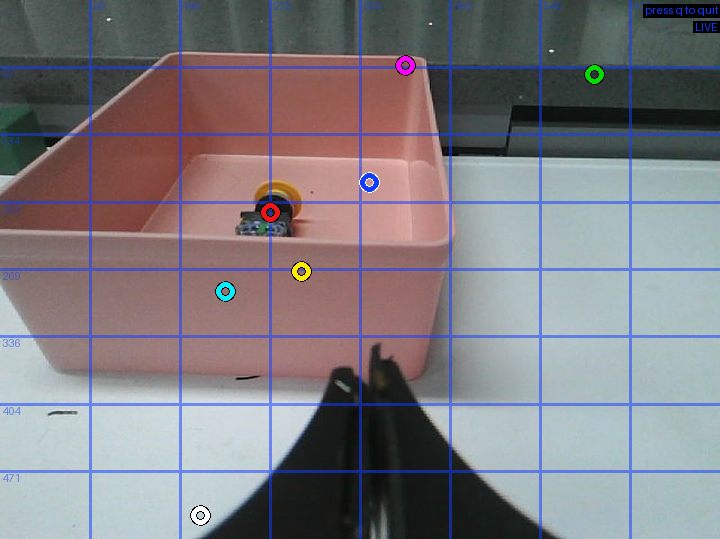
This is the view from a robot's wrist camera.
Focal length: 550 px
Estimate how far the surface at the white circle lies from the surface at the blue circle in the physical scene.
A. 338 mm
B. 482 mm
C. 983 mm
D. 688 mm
A

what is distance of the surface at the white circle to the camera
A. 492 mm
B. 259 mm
B

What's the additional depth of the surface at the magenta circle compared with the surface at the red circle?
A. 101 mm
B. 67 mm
A

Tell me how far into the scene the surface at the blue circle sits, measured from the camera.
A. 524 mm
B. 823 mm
A

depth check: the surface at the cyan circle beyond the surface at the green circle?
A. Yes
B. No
B

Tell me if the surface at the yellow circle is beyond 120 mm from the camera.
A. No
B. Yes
B

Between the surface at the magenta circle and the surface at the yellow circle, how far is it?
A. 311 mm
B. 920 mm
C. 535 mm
A

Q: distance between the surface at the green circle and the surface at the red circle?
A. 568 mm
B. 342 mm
B

